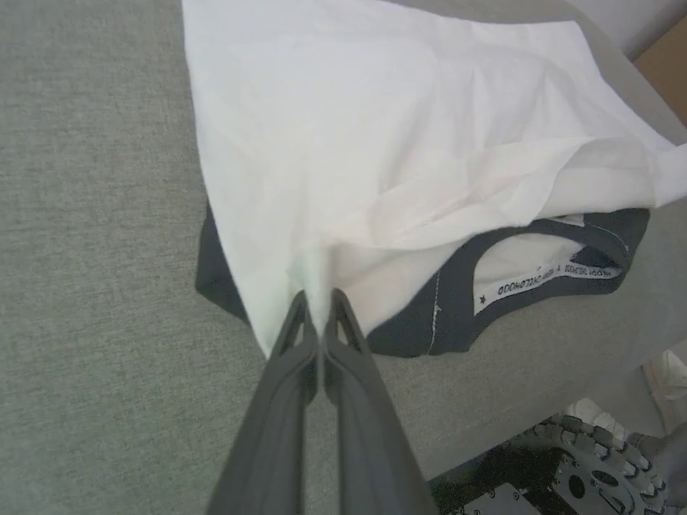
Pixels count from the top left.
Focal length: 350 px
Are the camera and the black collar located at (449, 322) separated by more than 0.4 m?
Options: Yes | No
No
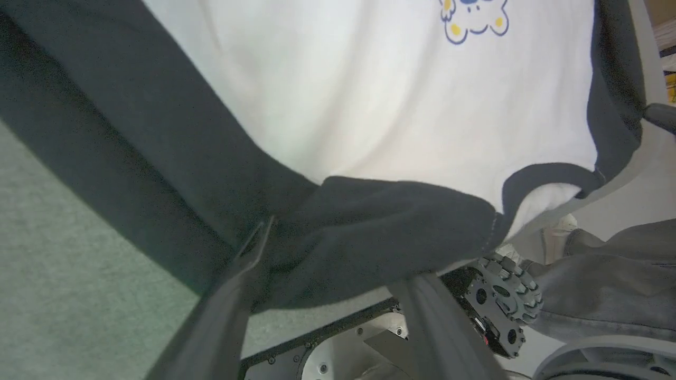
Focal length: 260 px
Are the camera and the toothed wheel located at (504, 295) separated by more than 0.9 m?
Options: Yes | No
No
